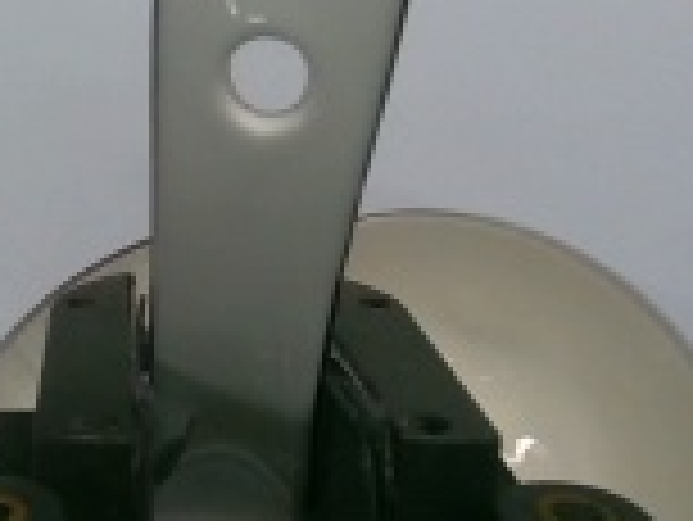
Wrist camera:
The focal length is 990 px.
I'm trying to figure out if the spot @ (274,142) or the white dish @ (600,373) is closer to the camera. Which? spot @ (274,142)
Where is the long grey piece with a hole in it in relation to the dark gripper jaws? The long grey piece is between the two dark gripper jaws.
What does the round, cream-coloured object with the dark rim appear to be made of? Glazed ceramic or enamelled metal.
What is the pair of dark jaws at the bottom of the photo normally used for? The jaws are normally used for grasping and holding objects.
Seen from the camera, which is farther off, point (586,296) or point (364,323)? point (586,296)
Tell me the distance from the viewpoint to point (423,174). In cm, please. 32.8
